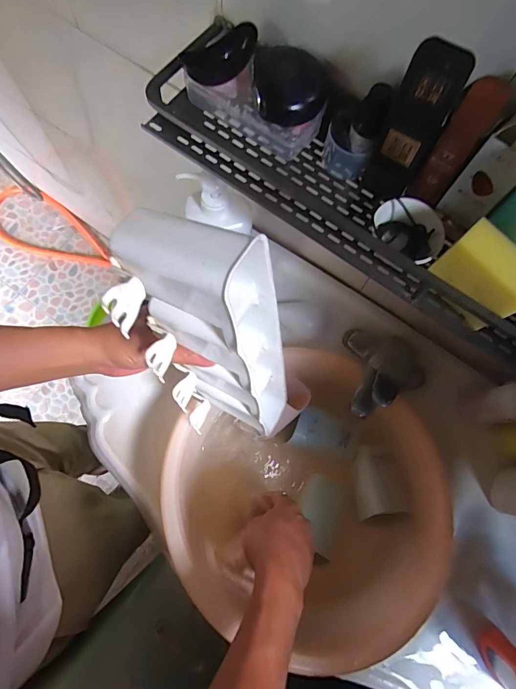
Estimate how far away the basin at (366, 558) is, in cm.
49.6
